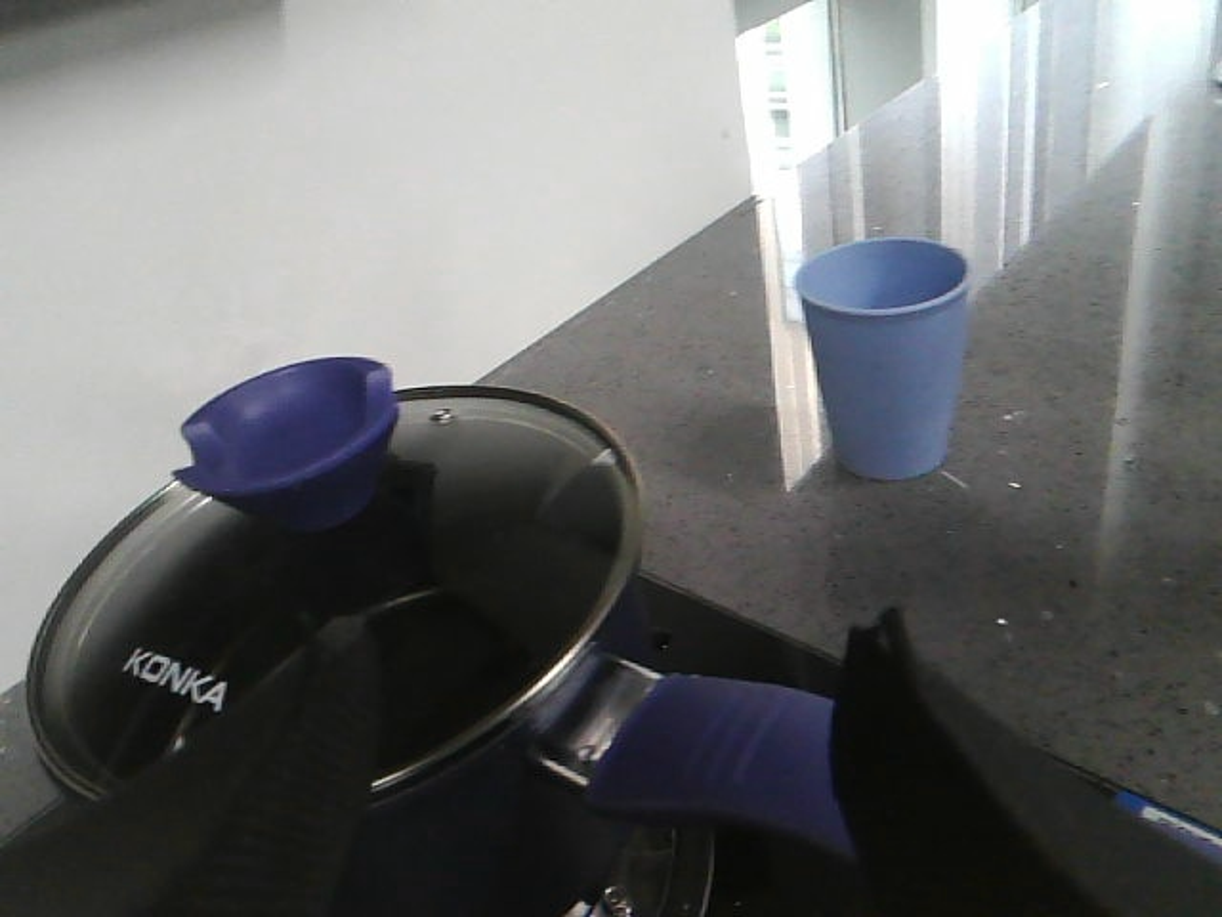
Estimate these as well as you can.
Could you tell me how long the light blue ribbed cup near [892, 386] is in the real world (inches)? 4.8
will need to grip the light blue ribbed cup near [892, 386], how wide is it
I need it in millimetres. 67
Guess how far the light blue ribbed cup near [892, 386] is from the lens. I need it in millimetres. 448
